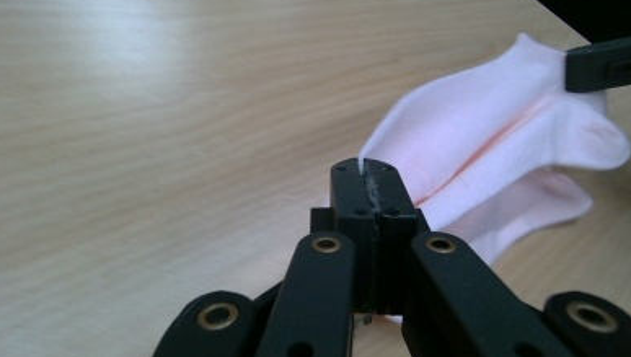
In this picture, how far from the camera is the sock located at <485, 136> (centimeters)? 17.0
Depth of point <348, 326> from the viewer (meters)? 0.053
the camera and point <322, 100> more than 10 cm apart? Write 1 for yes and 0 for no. 1
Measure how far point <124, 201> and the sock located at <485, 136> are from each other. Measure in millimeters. 162
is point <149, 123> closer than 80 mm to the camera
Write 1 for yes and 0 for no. 0
